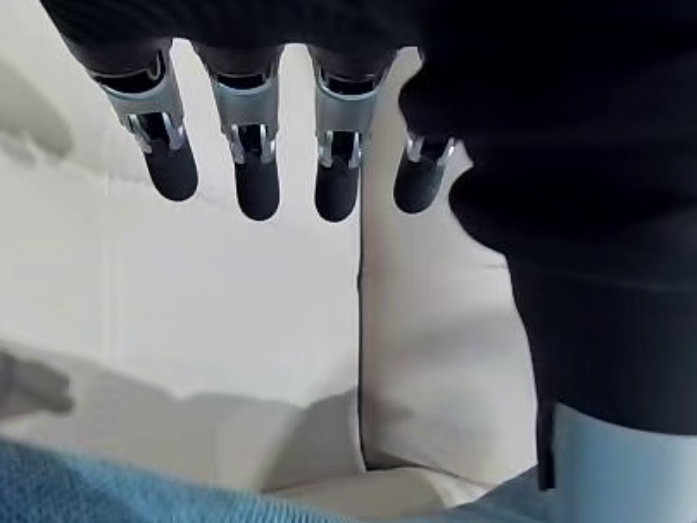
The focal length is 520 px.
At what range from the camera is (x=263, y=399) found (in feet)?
1.042

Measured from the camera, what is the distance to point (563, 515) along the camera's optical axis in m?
0.079

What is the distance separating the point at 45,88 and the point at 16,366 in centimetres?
11.5

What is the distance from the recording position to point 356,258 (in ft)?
1.445

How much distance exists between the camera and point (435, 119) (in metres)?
0.064

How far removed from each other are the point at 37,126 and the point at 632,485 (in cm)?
24.1

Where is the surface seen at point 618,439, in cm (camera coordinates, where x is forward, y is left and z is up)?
(6.6, -3.5, -2.3)

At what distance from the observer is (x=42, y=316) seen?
0.213 meters

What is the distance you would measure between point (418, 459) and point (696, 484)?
36.7 cm

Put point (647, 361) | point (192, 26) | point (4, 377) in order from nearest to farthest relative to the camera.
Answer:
1. point (647, 361)
2. point (192, 26)
3. point (4, 377)

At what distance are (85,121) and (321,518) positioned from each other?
0.208 metres

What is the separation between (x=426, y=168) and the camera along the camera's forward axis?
0.155 metres

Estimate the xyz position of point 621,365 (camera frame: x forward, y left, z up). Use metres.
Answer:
(0.061, -0.032, -0.012)

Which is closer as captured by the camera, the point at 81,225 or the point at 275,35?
the point at 275,35

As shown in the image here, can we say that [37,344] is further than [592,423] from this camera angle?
Yes

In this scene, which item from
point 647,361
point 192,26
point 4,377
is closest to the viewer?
point 647,361

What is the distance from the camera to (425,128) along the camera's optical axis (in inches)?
2.63

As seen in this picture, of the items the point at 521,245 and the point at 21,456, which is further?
the point at 21,456

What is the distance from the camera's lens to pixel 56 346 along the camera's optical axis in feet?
0.710

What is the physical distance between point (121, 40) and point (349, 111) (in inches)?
2.58

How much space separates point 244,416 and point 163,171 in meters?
0.183

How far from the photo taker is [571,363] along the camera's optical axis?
0.065 metres

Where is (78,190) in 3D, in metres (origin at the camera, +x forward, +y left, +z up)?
(0.232, 0.118, 0.031)
